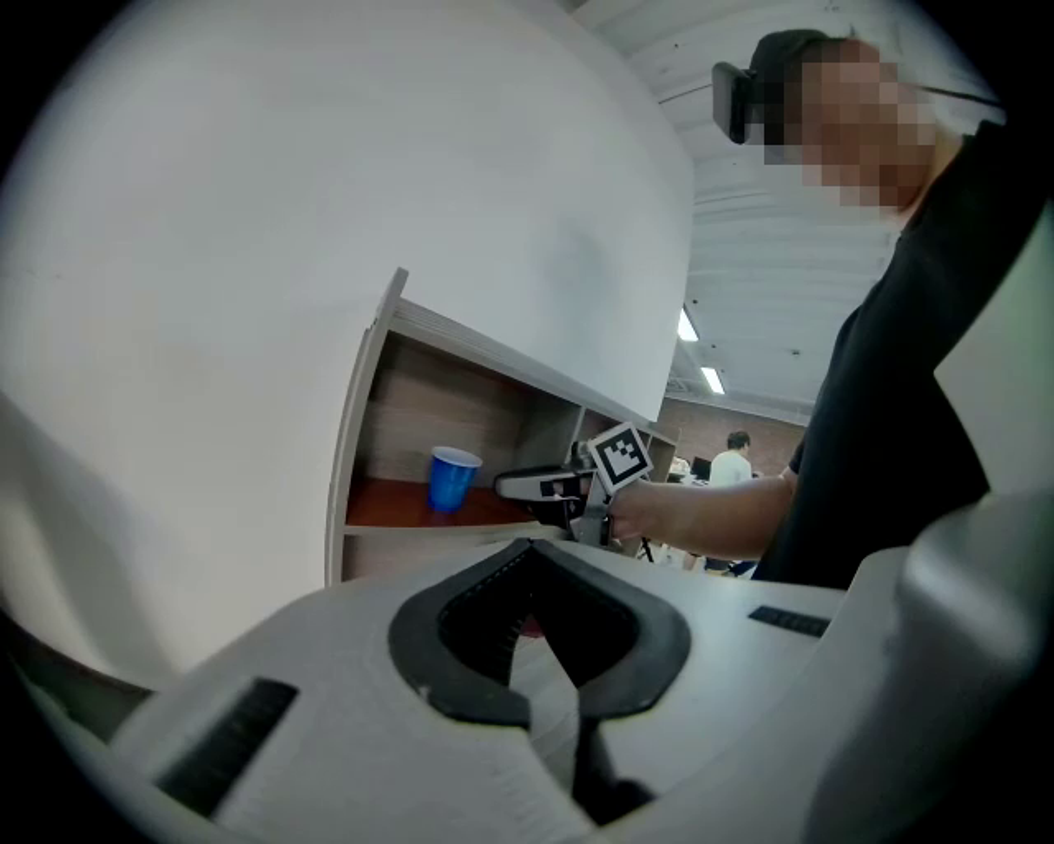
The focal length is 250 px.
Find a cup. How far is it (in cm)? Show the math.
Pixel: (452, 480)
Endpoints: (430, 477), (471, 484)
Apparent size = √((471 - 430)² + (484 - 477)²) = 42 px
Physical size ≈ 5.7 cm
Depth = focal length × physical size / apparent size = 250 × 5.7 / 42 = 33.9 cm
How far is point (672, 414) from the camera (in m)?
5.108
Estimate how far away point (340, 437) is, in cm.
29.1
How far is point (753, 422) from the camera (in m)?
3.965
